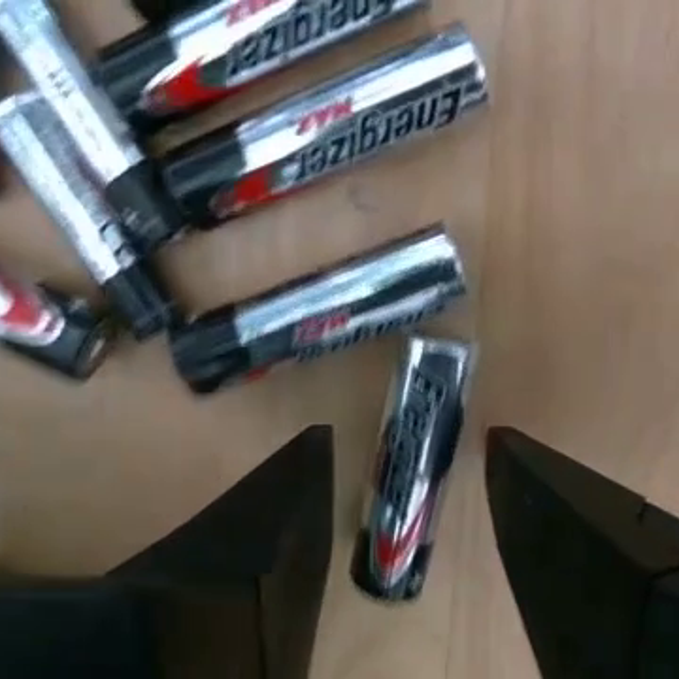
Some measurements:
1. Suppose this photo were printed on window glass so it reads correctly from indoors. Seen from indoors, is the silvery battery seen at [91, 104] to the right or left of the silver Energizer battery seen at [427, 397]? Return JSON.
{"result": "left"}
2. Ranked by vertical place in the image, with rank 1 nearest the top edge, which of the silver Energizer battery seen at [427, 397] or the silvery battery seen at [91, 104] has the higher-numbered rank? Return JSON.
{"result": "the silver Energizer battery"}
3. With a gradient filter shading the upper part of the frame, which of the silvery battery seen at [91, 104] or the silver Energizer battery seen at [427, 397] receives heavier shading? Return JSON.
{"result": "the silvery battery"}
